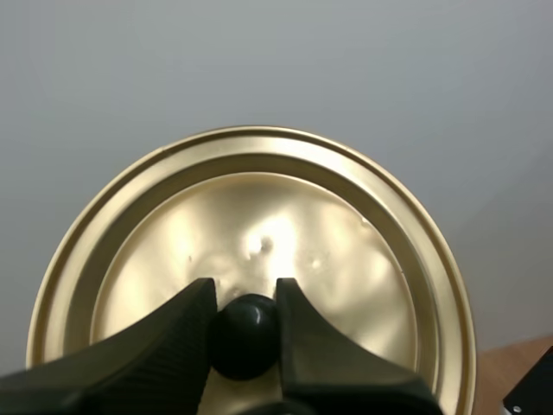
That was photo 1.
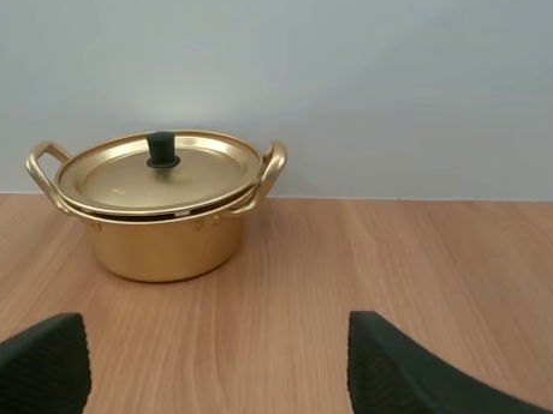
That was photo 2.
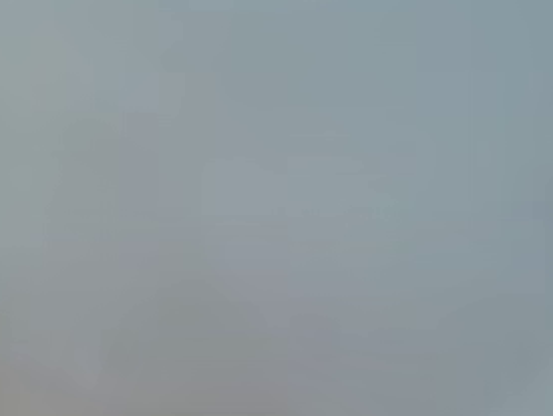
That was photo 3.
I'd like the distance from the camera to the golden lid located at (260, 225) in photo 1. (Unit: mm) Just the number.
154
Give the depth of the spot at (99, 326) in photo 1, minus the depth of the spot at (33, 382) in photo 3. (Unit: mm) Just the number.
-217
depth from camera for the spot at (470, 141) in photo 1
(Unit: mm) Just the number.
434
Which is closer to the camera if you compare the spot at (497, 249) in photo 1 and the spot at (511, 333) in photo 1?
spot at (497, 249) in photo 1
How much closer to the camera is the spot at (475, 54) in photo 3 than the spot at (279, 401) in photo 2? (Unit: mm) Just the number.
121
